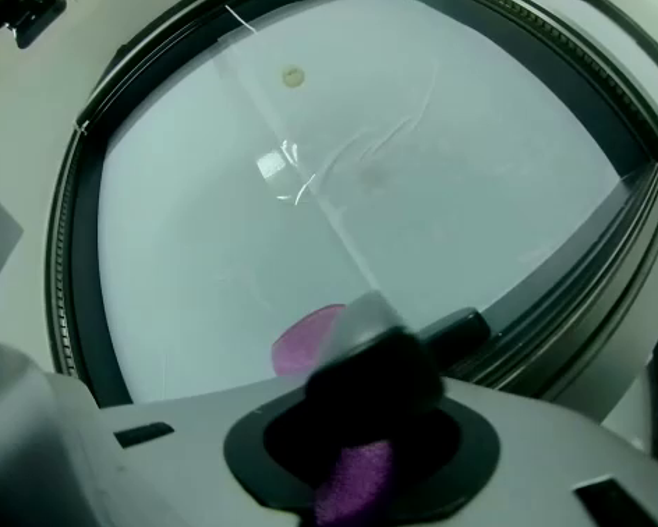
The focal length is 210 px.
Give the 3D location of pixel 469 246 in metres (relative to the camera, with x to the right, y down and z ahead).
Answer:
(0.126, -0.016, 0.163)

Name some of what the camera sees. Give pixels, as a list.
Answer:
- dark oval collar (467, 466)

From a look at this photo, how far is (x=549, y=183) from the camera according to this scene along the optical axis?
0.143 m

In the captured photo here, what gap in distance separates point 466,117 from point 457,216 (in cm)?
12.8

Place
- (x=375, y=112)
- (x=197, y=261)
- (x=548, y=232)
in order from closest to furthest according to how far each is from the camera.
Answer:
(x=548, y=232) → (x=375, y=112) → (x=197, y=261)

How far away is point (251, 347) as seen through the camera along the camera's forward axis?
0.203 meters

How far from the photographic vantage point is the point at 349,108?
0.696 feet

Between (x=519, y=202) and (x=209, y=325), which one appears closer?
(x=519, y=202)

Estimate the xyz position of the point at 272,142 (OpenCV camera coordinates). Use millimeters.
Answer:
(-70, -139, 229)

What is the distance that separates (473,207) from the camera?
0.165 metres

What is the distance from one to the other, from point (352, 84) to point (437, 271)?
24.8 centimetres

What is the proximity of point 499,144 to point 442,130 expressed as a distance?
68mm

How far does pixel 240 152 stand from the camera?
0.239 meters

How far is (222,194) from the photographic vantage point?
236mm

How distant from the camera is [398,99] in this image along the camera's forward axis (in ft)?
0.654

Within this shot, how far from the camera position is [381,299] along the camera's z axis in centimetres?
17.7

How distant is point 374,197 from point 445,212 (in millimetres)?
69

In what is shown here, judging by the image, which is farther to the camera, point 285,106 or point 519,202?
point 285,106
